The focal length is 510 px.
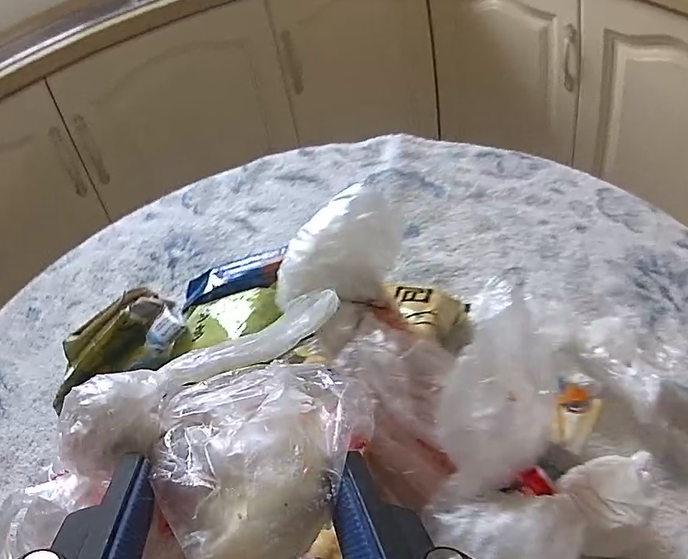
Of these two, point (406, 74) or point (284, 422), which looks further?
point (406, 74)

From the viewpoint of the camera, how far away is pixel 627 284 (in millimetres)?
264

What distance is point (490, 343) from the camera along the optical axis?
162 millimetres

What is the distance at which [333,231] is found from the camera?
195 mm

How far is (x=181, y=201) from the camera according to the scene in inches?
14.82

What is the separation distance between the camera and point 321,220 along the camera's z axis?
0.200 metres

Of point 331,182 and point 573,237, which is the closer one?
point 573,237

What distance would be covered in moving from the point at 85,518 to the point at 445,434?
4.51 inches

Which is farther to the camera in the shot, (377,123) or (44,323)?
(377,123)

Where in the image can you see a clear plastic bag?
(248, 452)

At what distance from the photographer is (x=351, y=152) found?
39.8 centimetres

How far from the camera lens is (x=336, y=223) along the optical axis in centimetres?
19.5

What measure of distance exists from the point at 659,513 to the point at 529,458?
63 millimetres

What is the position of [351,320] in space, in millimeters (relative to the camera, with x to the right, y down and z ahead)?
(3, 15, 192)

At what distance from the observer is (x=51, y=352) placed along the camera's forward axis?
26.9 cm

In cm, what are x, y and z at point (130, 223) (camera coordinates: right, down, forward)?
(-16.1, -4.5, 36.4)

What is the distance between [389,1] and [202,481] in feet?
3.736

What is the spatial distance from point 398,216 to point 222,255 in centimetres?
15.6
